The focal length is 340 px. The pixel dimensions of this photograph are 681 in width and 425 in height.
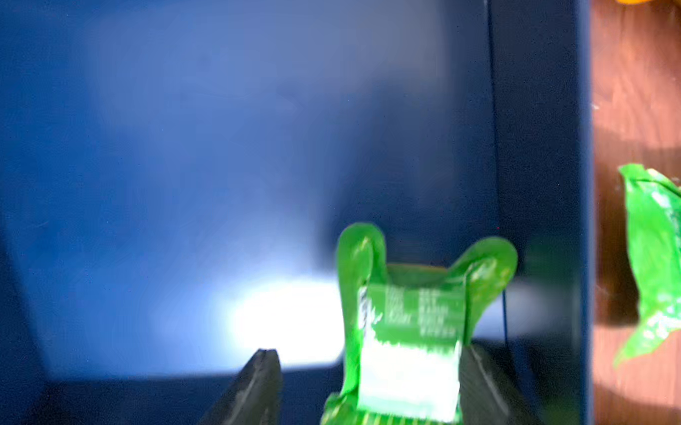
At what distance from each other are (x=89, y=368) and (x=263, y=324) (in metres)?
0.076

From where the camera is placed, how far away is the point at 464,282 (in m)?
0.098

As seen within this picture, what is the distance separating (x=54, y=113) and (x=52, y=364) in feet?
0.315

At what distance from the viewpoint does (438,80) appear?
10.6 cm

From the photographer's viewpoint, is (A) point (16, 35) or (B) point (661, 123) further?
(A) point (16, 35)

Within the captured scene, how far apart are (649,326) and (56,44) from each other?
0.714 feet

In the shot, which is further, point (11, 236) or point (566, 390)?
point (11, 236)

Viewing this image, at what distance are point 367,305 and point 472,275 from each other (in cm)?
3.3

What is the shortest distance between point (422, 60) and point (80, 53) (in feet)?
0.385

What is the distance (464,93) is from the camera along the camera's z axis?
0.105m

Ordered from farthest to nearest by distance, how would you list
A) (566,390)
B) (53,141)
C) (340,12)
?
(53,141), (340,12), (566,390)

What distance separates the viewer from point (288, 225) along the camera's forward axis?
12.7 centimetres

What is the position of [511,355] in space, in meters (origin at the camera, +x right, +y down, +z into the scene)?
(0.061, 0.047, 0.119)

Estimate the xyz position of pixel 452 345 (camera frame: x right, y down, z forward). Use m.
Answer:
(0.034, 0.037, 0.101)

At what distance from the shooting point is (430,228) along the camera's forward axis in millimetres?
119

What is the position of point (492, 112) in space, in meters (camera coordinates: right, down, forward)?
(0.051, -0.031, 0.105)

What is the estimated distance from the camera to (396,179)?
0.381 ft

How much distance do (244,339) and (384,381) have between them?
2.36 inches

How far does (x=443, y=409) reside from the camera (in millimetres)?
108

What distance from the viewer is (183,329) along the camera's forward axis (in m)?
0.144

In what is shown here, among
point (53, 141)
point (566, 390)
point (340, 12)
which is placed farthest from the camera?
point (53, 141)

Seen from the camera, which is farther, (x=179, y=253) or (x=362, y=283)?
(x=179, y=253)

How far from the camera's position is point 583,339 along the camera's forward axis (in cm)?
7.1
